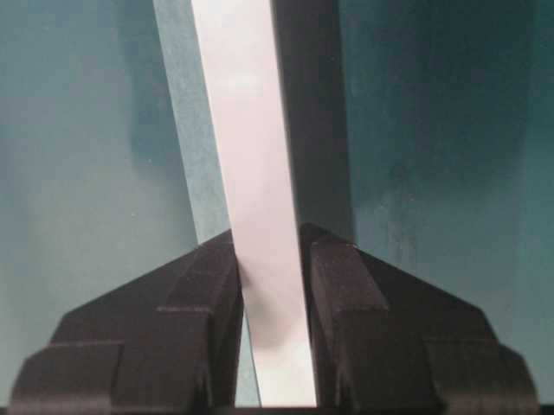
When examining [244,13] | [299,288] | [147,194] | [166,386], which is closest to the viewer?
[166,386]

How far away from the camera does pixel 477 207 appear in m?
0.152

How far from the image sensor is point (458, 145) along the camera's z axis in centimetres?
14.3

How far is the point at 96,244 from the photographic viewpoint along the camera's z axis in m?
0.161

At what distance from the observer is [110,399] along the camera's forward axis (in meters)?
0.068

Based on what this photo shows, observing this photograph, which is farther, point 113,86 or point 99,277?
point 99,277

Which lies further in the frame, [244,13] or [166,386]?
[244,13]

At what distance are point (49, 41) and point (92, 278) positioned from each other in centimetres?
7.0

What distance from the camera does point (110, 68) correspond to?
5.33 inches

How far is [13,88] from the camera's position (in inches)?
5.44

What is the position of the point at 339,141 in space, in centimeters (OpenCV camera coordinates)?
(1.8, -2.0, 15.1)

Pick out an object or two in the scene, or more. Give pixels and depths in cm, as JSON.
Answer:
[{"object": "board", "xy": [247, 130], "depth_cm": 11.3}]

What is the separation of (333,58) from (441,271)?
0.069 meters

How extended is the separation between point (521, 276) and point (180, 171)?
0.101 meters

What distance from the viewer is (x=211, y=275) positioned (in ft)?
0.347

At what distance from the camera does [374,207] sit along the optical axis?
15.2cm

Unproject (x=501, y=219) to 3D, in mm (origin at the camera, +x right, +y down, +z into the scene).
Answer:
(62, 1, 153)

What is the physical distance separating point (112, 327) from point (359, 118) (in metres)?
0.084
